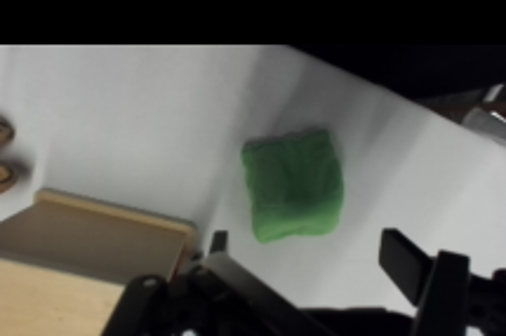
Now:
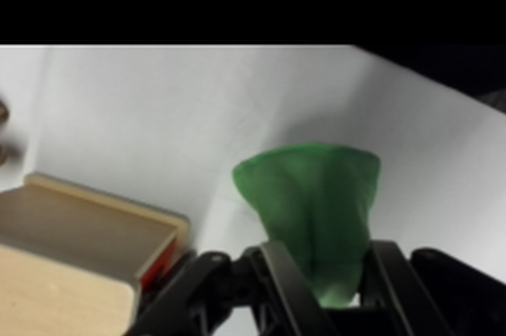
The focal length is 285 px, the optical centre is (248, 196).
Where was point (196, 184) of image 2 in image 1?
[201, 193]
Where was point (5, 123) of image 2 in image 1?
[11, 142]
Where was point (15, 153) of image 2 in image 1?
[24, 172]
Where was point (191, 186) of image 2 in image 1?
[197, 195]
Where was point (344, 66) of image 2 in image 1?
[332, 87]
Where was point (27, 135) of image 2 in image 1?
[33, 153]
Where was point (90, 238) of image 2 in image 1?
[116, 252]
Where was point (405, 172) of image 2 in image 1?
[383, 176]
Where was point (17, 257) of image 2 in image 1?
[62, 277]
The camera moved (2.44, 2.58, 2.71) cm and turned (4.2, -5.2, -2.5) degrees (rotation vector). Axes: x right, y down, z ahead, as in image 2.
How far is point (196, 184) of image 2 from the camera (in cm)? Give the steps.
Match in image 1: (201, 193)
Lens distortion: small
With the camera's turn undone = (201, 193) rotated by (-4.2, 5.2, 2.5) degrees = (227, 212)
Disparity in x = 227 - 196 = 31 px
Pixels from centre = 227 - 248 = -21 px
Depth = (focal length * move right - pixels from centre * move ahead) / disparity = (285 * 2.44 - (-21) * 2.71) / 31 = (695.4 - (-56.91)) / 31 = 752.31 / 31 = 24.3 cm
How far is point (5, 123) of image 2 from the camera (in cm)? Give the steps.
Match in image 1: (11, 142)
Lens distortion: small
With the camera's turn undone = (11, 142) rotated by (-4.2, 5.2, 2.5) degrees = (56, 157)
Disparity in x = 56 - 5 = 51 px
Pixels from centre = 56 - 248 = -192 px
Depth = (focal length * move right - pixels from centre * move ahead) / disparity = (285 * 2.44 - (-192) * 2.71) / 51 = (695.4 - (-520.32)) / 51 = 1215.72 / 51 = 23.8 cm
